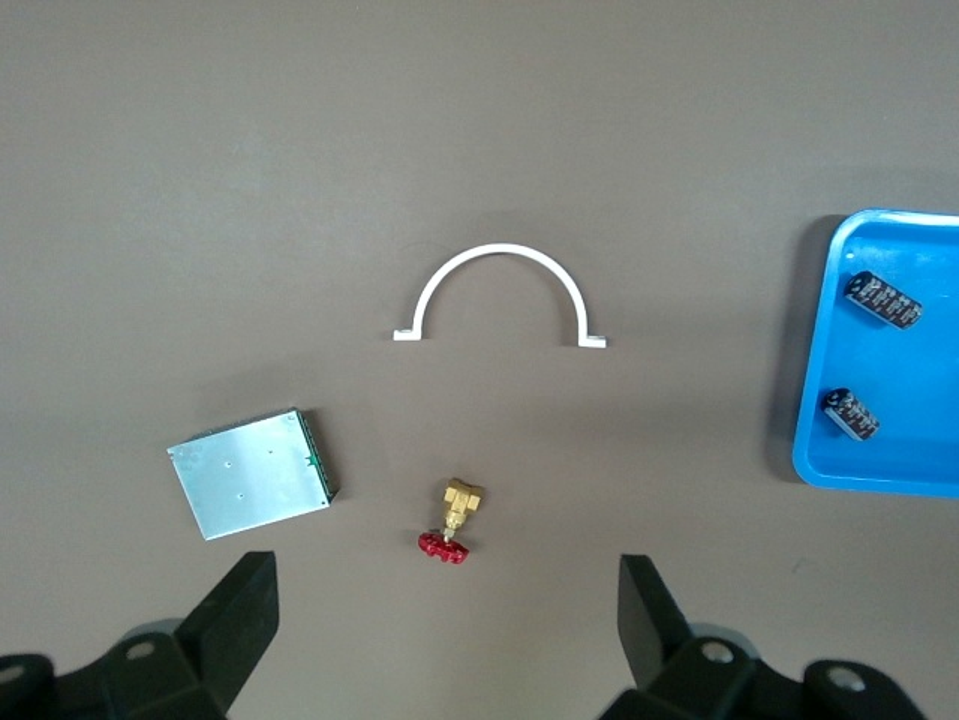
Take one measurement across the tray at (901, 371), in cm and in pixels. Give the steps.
True size ≈ 26.2 cm
Edge pixels: (874, 491), (896, 210)
Size in the image = √((896 − 874)² + (491 − 210)²) = 282 px
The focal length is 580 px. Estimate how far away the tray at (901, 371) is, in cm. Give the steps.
Distance from the camera = focal length × true size ÷ size in the image = 580 × 26.2 ÷ 282 = 53.9 cm
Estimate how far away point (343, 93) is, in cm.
52.4
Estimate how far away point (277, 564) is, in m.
0.60
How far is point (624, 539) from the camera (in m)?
0.60
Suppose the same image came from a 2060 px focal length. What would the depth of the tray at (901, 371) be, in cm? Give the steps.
Distance from the camera = focal length × true size ÷ size in the image = 2060 × 26.2 ÷ 282 = 191.4 cm
